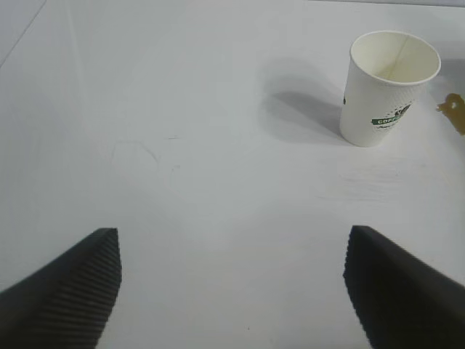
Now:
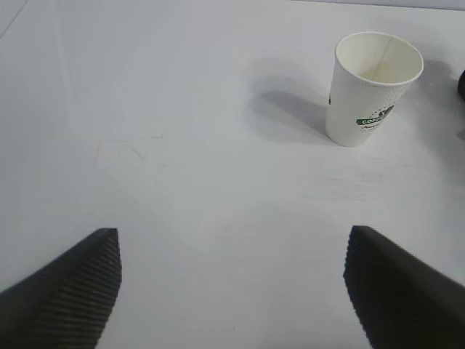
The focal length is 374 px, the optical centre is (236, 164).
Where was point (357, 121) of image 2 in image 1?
[373, 121]
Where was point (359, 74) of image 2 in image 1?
[374, 73]
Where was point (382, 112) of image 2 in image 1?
[398, 111]
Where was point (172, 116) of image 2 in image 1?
[186, 117]
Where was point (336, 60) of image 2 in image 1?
[351, 60]
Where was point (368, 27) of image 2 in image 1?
[384, 25]
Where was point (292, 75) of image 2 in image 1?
[306, 75]
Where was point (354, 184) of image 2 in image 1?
[369, 185]
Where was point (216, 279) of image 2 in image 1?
[229, 280]
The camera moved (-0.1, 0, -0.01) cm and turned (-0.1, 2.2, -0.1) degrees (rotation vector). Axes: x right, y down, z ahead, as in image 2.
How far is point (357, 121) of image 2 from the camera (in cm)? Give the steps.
In image 1: (373, 121)
Lens distortion: small
With the camera's turn undone = (373, 121) rotated by (0.1, -2.2, 0.1) degrees = (357, 121)
Disparity in x = 357 - 357 = 0 px, too small to triangulate
Depth by eye ≈ 40.9 cm
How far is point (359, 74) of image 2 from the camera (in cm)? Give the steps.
In image 1: (374, 73)
Lens distortion: small
With the camera's turn undone = (374, 73) rotated by (0.1, -2.2, 0.1) degrees = (358, 74)
Disparity in x = 358 - 359 = -1 px, too small to triangulate
Depth by eye ≈ 43.5 cm
